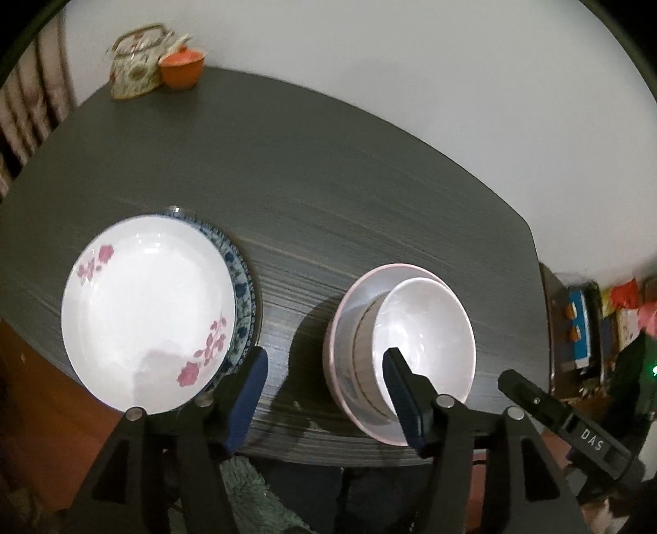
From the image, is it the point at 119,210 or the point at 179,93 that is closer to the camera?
the point at 119,210

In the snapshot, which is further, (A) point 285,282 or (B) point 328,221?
(B) point 328,221

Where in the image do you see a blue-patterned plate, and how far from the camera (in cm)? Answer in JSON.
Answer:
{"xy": [242, 296], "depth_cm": 21.2}

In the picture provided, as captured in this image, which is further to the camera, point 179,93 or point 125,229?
point 179,93

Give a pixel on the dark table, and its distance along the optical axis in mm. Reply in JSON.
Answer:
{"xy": [329, 173], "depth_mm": 322}

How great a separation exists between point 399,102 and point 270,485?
24.57 inches

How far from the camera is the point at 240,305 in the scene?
0.21m

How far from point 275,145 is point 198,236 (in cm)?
19.6

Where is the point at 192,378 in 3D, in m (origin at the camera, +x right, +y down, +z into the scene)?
(-0.103, 0.074, 0.167)

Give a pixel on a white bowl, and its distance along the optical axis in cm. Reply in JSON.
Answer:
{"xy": [427, 333], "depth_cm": 21.6}

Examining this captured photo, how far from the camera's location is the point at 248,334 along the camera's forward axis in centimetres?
19.9

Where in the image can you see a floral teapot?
(138, 62)

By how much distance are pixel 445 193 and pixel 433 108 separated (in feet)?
0.61

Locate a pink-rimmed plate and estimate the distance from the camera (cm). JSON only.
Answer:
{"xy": [353, 296], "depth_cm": 18.4}

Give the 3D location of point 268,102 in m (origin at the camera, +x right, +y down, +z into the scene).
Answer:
(-0.097, -0.311, 0.343)

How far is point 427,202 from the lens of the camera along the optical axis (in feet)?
1.24

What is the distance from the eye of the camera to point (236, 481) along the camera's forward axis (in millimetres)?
172

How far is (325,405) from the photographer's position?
0.22 m

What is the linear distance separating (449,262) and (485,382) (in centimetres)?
19.1

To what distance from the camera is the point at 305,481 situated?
0.644ft

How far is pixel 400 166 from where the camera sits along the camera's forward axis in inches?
15.22

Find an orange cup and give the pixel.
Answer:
[181, 70]

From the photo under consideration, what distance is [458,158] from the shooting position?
473 mm
